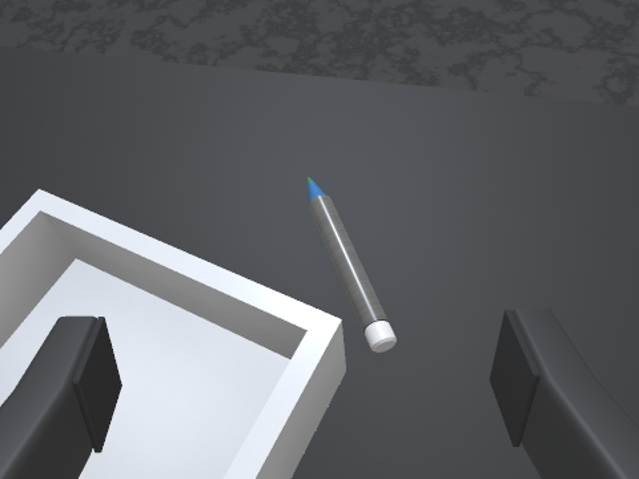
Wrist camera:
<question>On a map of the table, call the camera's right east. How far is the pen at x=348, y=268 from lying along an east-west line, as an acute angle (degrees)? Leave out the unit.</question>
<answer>71</answer>
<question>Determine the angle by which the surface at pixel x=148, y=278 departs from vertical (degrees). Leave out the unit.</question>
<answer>0</answer>
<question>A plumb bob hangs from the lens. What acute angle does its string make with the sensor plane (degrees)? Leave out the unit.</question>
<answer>56</answer>
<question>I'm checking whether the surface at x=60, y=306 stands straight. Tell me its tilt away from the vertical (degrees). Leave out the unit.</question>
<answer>90</answer>
